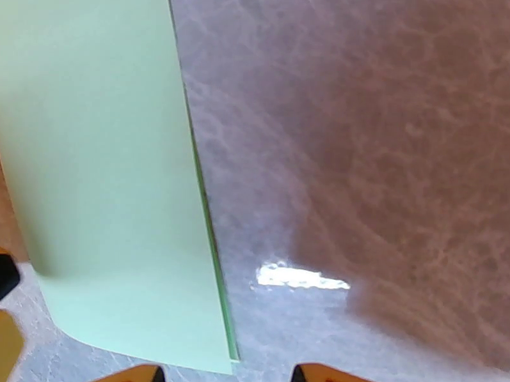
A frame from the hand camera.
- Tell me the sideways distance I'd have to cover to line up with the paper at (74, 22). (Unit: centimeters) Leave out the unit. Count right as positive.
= -5
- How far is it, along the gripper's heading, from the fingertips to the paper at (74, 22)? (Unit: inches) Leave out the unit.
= 3
